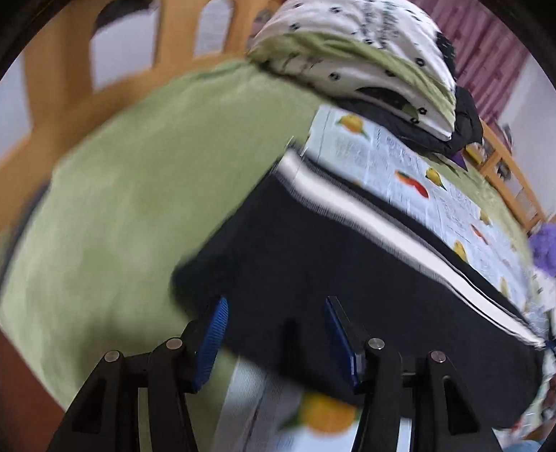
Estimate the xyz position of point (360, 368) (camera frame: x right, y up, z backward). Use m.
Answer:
(0.030, -0.050, -0.063)

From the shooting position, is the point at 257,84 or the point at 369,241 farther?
the point at 257,84

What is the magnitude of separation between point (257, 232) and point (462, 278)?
0.912ft

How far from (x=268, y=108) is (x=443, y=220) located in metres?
0.38

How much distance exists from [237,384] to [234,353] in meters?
0.02

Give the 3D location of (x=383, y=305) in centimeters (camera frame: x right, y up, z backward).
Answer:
(9.2, -6.7, -16.7)

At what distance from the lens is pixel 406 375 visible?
5.7 centimetres

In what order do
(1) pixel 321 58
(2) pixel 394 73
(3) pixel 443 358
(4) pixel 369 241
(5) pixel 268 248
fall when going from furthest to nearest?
(1) pixel 321 58, (2) pixel 394 73, (4) pixel 369 241, (5) pixel 268 248, (3) pixel 443 358

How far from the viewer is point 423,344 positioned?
15.0 centimetres

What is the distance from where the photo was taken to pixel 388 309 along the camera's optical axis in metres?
0.17

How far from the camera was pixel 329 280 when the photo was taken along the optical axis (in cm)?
17.0

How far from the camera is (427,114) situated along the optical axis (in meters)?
0.43

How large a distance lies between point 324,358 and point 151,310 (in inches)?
4.87

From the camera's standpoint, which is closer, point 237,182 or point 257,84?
point 237,182

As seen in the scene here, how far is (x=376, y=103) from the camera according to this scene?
18.13 inches

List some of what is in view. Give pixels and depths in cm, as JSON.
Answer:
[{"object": "fruit-print sheet", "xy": [404, 167], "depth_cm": 39.4}]

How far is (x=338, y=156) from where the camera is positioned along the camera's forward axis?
320 mm

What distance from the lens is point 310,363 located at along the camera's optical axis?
0.426 ft
